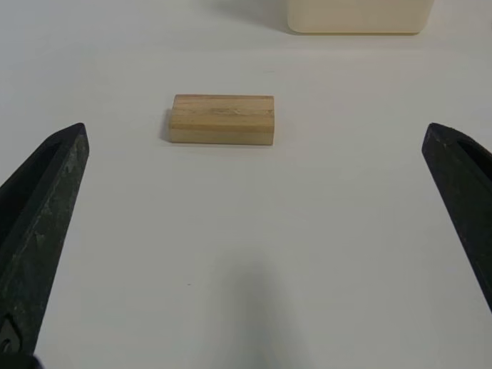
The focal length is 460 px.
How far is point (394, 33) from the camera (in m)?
0.366
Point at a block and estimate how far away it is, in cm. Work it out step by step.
Position in the image: (212, 118)
Opposite edges: (170, 118), (274, 120)
Size in the image = sqrt((274 - 170)**2 + (120 - 118)**2) = 104 px
Physical size ~ 6.2 cm
Depth = focal length * physical size / size in the image = 460 * 6.2 / 104 = 27.4 cm
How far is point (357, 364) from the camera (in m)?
0.180
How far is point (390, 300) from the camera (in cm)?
19.9
